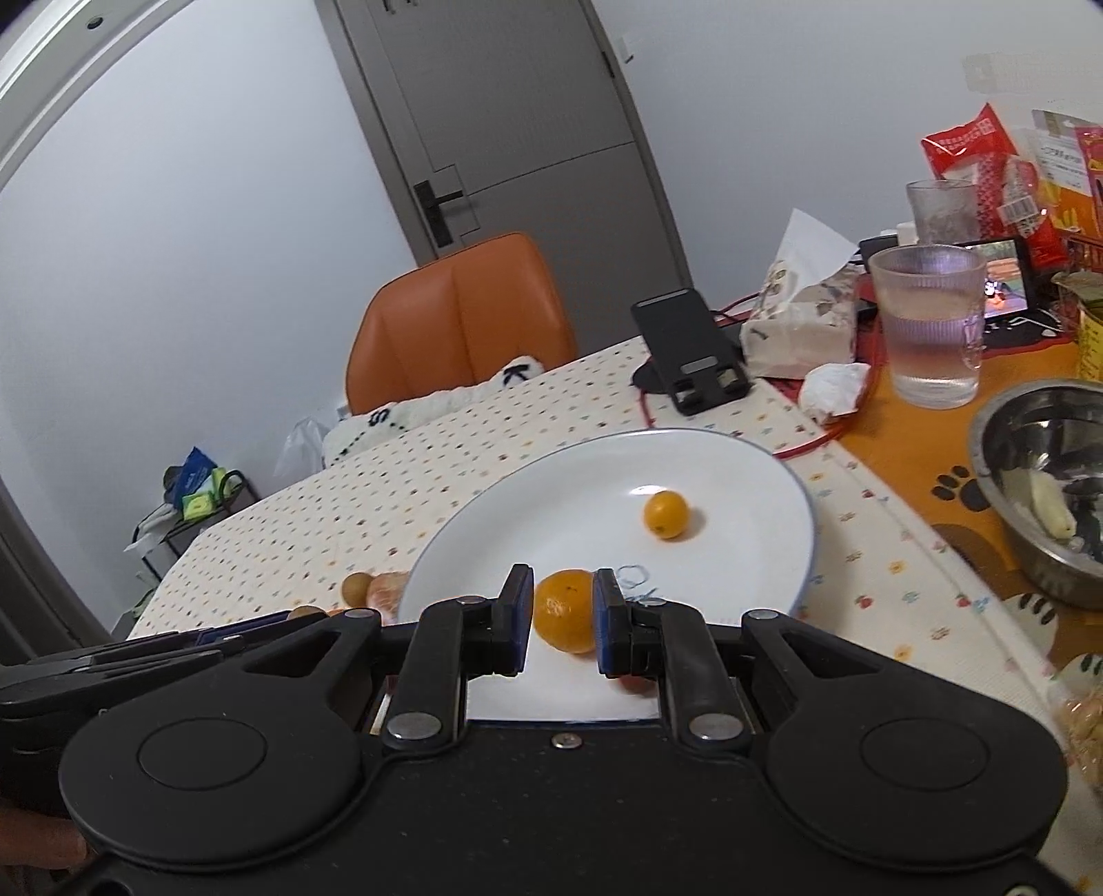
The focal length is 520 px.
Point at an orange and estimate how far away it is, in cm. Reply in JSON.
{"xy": [560, 602], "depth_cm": 21.8}
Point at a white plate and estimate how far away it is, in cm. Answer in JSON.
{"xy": [572, 508], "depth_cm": 31.2}
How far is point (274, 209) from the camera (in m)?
1.42
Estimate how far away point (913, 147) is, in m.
0.55
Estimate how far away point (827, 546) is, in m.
0.23
